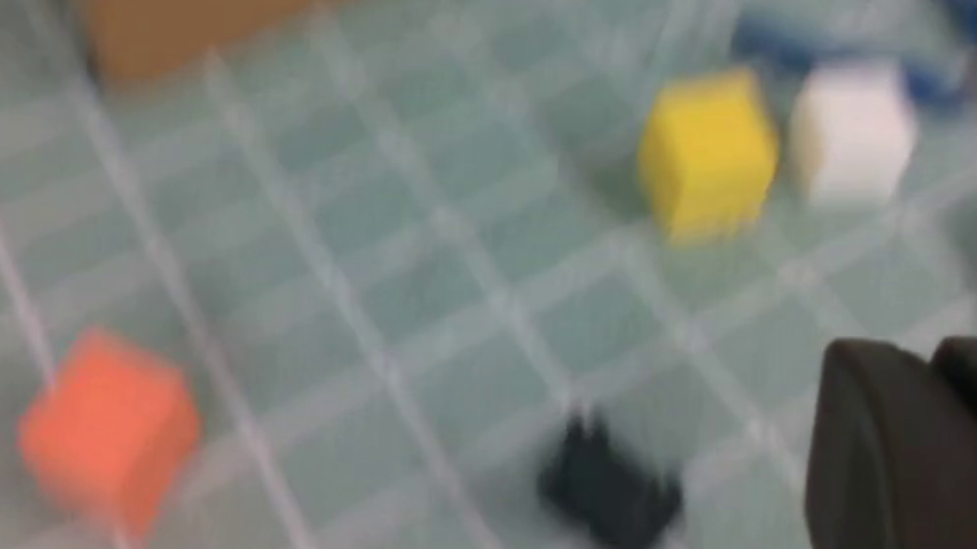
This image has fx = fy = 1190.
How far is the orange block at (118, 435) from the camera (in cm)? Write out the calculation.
Physical size: about 4.8 cm
Opposite edges: (43, 393), (179, 469)
Size in the image = sqrt((179 - 43)^2 + (469 - 393)^2) = 156 px
Distance from the camera = focal length * physical size / size in the image = 1190 * 4.8 / 156 = 36.6 cm
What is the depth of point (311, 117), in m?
0.459
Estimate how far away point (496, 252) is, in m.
0.421
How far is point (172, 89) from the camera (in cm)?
46.7
